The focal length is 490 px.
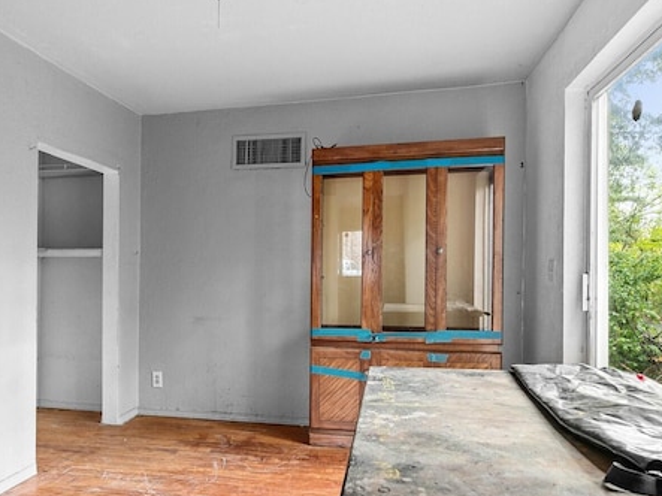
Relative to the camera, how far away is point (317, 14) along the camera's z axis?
2587 mm

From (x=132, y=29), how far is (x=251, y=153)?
141 centimetres

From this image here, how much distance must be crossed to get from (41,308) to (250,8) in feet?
10.5

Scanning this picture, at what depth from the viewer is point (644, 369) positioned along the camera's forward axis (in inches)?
85.0

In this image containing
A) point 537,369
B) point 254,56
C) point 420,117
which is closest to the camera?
point 537,369

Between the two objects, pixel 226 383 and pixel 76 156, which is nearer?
pixel 76 156

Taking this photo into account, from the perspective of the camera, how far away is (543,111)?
10.5 ft

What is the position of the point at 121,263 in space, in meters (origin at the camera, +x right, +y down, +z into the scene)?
(-1.66, 0.12, 3.72)

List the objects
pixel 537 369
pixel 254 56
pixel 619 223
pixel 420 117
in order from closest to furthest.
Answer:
pixel 537 369 → pixel 619 223 → pixel 254 56 → pixel 420 117

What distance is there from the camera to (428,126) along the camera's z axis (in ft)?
12.3

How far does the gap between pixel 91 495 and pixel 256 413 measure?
5.05 ft

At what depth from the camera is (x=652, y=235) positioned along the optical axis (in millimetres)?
2147

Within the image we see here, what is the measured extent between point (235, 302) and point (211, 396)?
2.63ft

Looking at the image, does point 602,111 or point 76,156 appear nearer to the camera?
point 602,111

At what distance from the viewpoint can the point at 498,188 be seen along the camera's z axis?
3277 millimetres

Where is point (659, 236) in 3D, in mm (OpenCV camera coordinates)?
(1275, -38, 2083)

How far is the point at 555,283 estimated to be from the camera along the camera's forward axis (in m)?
2.90

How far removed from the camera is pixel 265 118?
392 cm

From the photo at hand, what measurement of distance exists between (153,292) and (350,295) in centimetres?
171

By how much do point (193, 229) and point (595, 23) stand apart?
2.90m

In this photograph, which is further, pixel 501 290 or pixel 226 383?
pixel 226 383

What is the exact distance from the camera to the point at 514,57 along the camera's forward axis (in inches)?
128

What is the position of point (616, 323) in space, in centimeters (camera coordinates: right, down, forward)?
(133, 36, 246)
